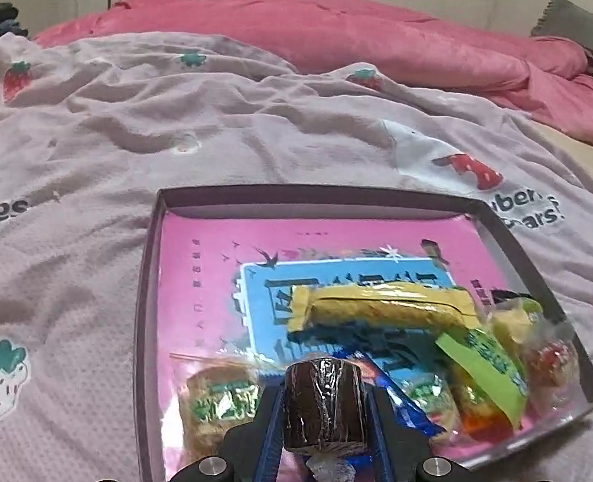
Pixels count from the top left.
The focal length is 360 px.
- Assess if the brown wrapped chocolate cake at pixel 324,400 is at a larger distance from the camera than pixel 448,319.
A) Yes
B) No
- B) No
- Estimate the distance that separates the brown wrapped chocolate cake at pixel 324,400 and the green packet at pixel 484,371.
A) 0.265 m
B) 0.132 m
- B) 0.132 m
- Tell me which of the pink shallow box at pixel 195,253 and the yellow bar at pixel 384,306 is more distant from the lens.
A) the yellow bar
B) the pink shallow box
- B) the pink shallow box
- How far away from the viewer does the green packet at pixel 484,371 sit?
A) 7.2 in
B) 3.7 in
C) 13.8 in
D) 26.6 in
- A) 7.2 in
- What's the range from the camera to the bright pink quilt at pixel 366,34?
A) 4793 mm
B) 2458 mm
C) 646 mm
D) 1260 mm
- C) 646 mm
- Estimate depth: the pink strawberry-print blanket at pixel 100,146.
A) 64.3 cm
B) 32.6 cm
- B) 32.6 cm
